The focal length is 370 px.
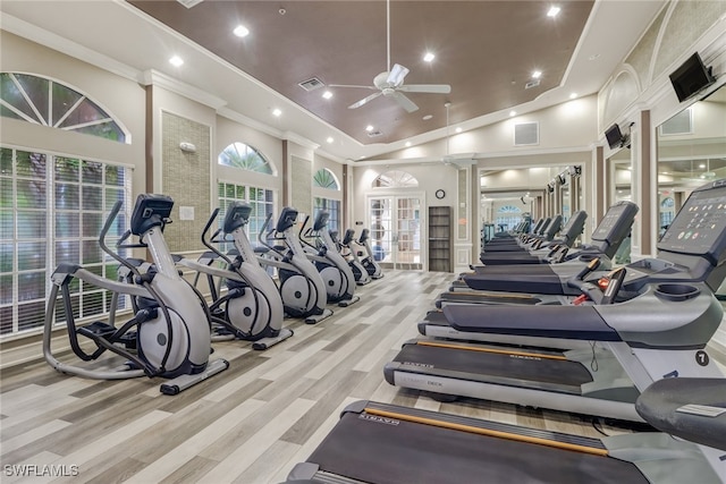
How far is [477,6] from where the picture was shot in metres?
4.29

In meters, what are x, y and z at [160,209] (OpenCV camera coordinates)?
(-1.63, -0.26, 2.94)

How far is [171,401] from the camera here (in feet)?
8.22

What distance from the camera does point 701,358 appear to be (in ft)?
4.26

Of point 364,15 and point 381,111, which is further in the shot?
point 381,111

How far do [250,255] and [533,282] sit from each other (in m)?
2.62

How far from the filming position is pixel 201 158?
18.0 ft

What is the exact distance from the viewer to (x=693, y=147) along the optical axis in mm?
4219

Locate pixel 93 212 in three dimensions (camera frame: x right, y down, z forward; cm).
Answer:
(-314, -34, 427)

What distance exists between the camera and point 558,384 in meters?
2.24

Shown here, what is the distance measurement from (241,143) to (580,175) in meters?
7.69

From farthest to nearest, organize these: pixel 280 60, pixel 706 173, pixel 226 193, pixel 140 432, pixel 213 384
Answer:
pixel 226 193 → pixel 280 60 → pixel 706 173 → pixel 213 384 → pixel 140 432

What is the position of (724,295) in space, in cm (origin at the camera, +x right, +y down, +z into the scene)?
(257, 38, 260)

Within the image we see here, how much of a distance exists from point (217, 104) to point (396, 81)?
3.22 m

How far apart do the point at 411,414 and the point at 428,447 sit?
11.7 inches

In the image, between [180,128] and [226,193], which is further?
[226,193]

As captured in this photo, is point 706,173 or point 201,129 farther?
point 201,129

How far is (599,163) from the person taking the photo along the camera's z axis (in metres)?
8.21

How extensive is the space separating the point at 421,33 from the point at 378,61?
2.60 ft

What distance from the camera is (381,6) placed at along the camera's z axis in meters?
4.01

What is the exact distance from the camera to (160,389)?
8.74ft

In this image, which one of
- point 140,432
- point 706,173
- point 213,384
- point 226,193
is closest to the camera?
point 140,432

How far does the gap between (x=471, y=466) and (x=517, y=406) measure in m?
1.13
